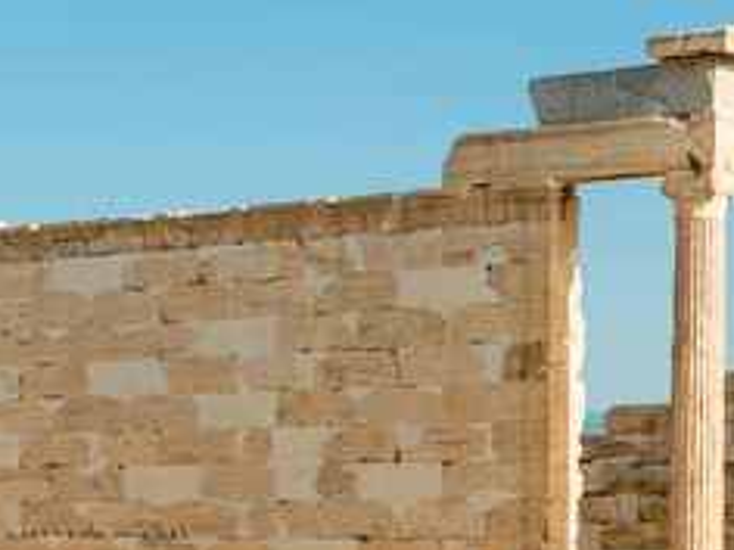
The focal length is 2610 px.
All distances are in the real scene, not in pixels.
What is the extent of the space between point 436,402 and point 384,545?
4.12ft

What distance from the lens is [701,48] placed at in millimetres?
19676

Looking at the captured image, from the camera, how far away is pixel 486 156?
2054 centimetres

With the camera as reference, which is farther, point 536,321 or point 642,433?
point 642,433

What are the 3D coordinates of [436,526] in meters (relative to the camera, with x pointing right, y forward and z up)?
(0.55, 20.79, -2.00)

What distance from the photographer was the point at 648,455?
83.9 feet

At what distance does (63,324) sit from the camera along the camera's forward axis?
912 inches

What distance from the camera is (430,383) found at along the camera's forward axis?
68.5ft

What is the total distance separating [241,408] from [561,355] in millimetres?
3072

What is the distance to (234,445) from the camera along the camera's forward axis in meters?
22.0

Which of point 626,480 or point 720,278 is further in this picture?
point 626,480

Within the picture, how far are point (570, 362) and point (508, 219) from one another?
48.1 inches

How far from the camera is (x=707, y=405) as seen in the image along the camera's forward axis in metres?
19.9

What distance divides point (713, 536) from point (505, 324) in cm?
229

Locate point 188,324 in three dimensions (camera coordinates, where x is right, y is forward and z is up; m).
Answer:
(-1.53, 22.35, -0.43)

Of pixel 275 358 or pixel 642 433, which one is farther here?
pixel 642 433

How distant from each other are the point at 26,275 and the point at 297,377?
3.23 m

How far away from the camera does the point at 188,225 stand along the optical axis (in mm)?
22381

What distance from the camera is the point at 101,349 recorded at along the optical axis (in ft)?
75.1

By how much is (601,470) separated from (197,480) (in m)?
4.88

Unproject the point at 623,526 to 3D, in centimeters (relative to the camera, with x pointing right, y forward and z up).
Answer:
(244, 2504, -240)
